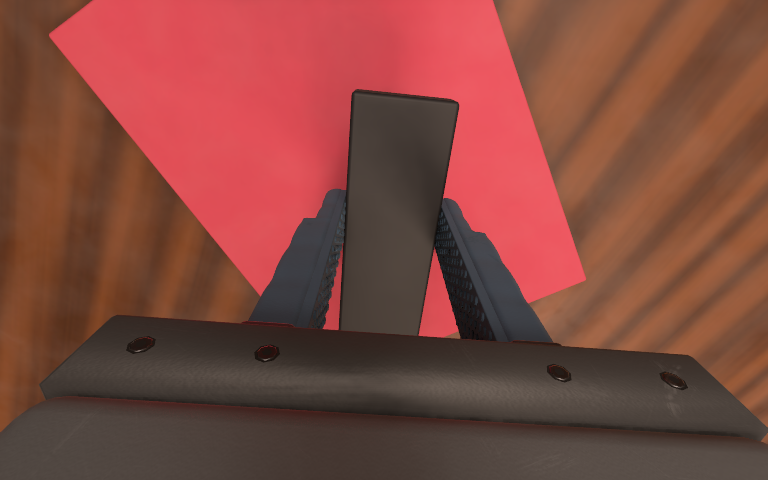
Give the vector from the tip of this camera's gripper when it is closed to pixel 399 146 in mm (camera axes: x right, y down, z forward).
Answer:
(4, -30, -34)

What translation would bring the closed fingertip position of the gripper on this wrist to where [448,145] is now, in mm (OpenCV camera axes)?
(27, -30, -34)

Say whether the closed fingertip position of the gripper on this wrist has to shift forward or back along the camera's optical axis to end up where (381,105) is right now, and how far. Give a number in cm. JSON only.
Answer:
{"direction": "back", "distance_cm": 4.2}

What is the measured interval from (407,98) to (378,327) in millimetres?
131

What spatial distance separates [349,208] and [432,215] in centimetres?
4.3

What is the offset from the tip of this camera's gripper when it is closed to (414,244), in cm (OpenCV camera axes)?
(1.3, 1.8, -1.1)

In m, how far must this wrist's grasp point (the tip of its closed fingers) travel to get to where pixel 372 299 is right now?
0.051

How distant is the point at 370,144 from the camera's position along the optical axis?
0.567 ft

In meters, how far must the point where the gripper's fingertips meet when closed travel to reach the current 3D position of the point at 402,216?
0.020

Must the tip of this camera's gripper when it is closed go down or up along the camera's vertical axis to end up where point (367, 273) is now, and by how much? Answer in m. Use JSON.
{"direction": "down", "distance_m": 0.034}

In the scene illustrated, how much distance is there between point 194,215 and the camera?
0.264 m

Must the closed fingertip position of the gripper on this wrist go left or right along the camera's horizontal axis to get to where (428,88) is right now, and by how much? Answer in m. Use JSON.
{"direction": "right", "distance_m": 0.024}

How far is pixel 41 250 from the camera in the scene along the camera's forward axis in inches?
11.39

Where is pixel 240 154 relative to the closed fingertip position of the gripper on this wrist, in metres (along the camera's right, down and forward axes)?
(-0.101, -0.042, 0.037)

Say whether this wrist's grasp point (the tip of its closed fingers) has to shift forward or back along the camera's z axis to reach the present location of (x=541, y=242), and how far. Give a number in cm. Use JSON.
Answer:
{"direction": "forward", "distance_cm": 6.5}

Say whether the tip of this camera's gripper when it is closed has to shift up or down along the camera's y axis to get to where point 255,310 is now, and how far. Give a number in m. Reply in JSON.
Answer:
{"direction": "down", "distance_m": 0.035}

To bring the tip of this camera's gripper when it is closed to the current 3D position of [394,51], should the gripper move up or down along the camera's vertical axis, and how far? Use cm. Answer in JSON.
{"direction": "up", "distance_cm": 9.8}

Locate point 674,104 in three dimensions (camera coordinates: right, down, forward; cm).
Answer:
(19.4, -9.1, 24.2)

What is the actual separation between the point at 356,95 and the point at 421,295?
114mm

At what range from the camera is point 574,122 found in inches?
9.72
